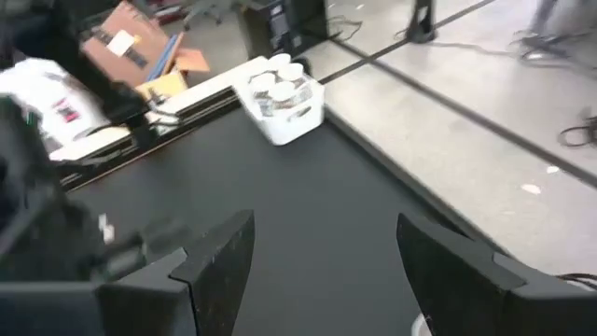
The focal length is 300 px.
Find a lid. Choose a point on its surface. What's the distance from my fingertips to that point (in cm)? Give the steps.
Where the fingertips would meet: pixel (329, 220), depth ~ 10.9 cm
Lid: pixel (283, 91), depth ~ 59.2 cm
Forward = object depth - fingertip depth = 59.2 - 10.9 = 48.3 cm
Right of the fingertips ~ -4.5 cm
Down from the fingertips ~ -17.0 cm
Total distance = sqrt(forward**2 + right**2 + down**2) = sqrt(48.3**2 + (-4.5)**2 + (-17.0)**2) = 51.4 cm
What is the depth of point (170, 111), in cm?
76.9
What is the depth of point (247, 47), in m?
2.572
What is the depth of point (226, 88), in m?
0.806
